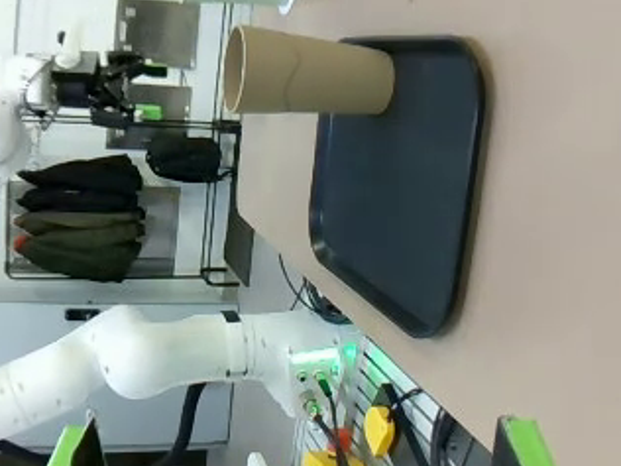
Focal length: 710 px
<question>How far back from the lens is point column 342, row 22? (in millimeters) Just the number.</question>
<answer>820</answer>
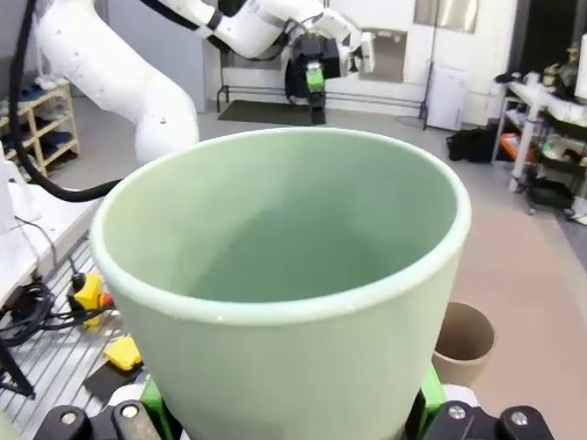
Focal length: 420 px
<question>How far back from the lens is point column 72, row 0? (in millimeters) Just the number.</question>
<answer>529</answer>
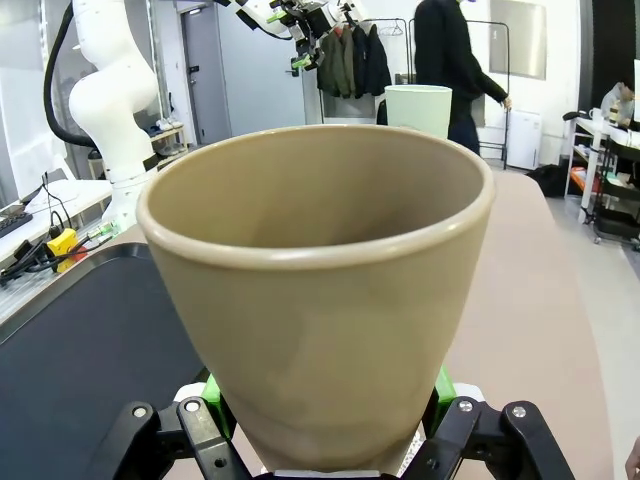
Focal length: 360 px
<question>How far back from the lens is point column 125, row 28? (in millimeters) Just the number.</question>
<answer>543</answer>
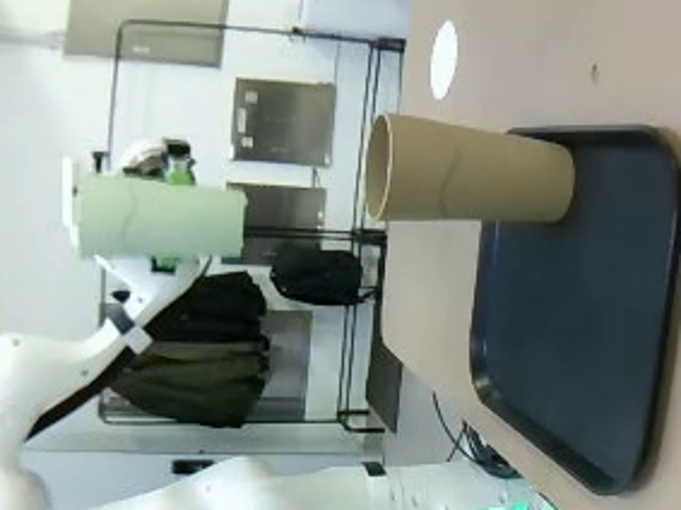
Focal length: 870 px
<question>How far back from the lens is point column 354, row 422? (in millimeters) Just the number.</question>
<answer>4653</answer>
